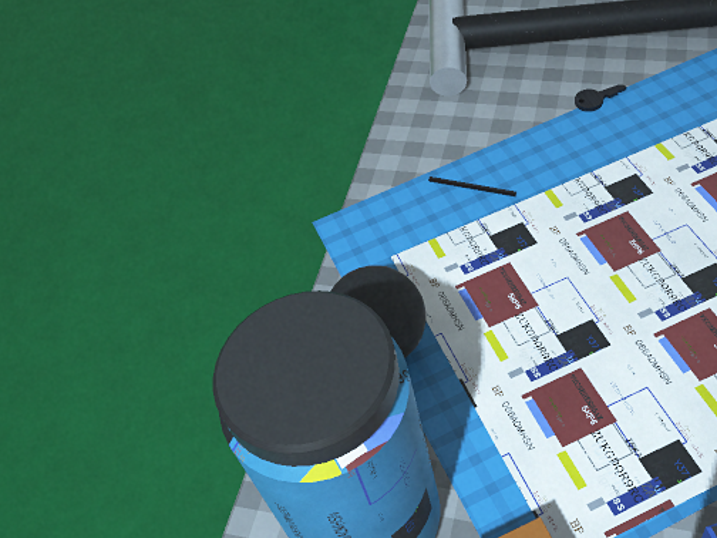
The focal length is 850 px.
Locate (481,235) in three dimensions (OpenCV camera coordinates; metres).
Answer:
(0.078, -0.021, 0.530)

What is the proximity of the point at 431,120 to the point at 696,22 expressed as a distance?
20.8 centimetres

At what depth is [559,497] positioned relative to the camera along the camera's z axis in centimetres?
42.2

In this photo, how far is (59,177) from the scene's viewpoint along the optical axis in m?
1.92

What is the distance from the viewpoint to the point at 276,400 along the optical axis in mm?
310

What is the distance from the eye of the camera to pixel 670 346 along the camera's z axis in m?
0.46

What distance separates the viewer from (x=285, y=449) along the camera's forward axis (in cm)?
29.9

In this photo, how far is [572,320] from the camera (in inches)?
18.96

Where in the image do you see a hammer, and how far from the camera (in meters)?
(601, 20), 0.607 meters

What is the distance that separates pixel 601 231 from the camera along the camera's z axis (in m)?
0.52

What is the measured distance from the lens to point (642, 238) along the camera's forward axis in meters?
0.51

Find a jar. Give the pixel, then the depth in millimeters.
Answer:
[330, 436], 298 millimeters

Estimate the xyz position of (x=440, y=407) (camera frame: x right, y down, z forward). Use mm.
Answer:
(45, 75, 464)
